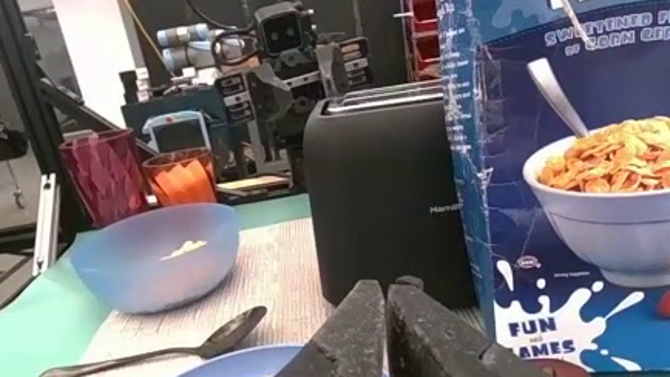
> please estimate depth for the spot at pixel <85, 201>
The depth of the spot at pixel <85, 201> is 623 mm.
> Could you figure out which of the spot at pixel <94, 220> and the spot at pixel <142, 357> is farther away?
Of the spot at pixel <94, 220> and the spot at pixel <142, 357>, the one with the larger depth is the spot at pixel <94, 220>.
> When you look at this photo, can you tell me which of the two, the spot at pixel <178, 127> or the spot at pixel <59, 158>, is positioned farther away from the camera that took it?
Of the spot at pixel <178, 127> and the spot at pixel <59, 158>, the camera is farther from the spot at pixel <178, 127>.
